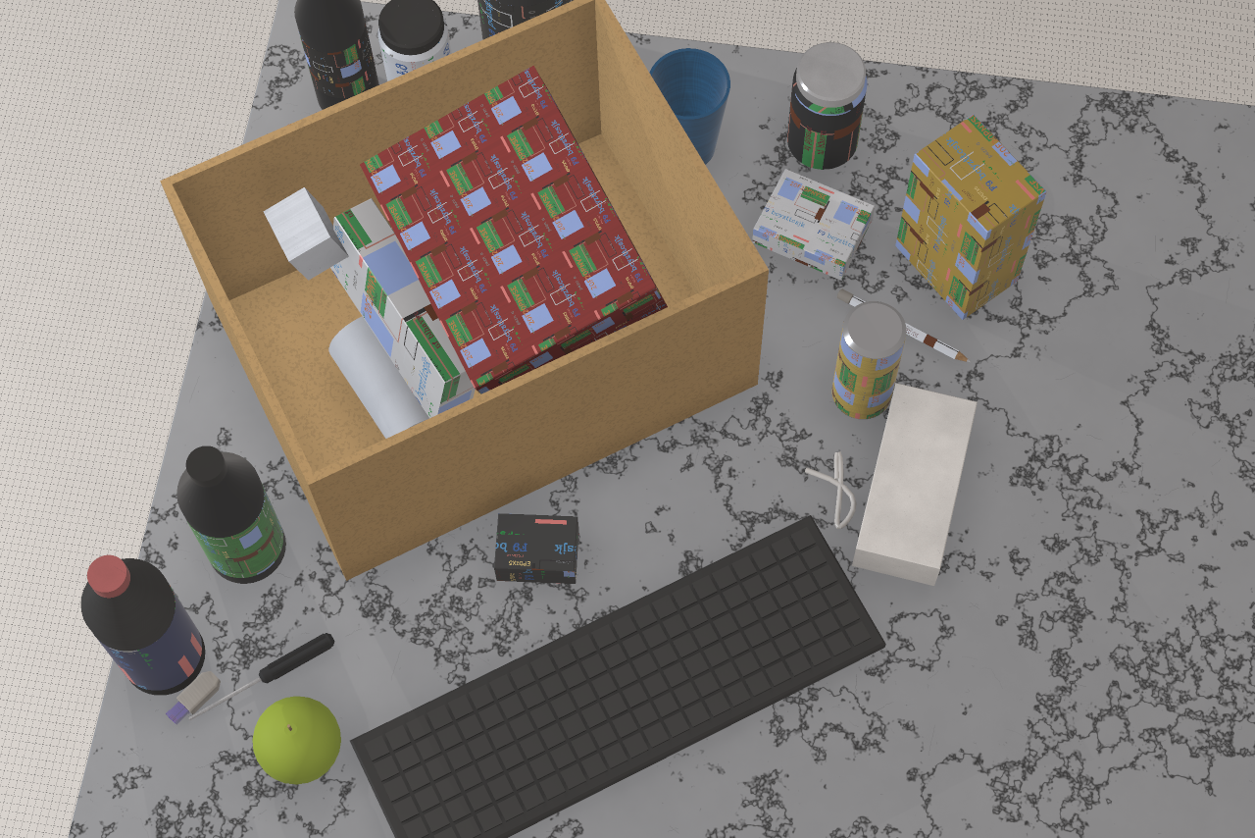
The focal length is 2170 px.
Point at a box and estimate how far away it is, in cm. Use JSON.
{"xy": [813, 224], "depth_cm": 196.1}
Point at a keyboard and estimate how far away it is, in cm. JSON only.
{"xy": [620, 692], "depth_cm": 180.3}
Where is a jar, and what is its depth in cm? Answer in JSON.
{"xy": [827, 105], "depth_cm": 191.2}
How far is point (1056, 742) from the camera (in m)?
1.795
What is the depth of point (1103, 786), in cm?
178.0
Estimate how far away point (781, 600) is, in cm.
183.0
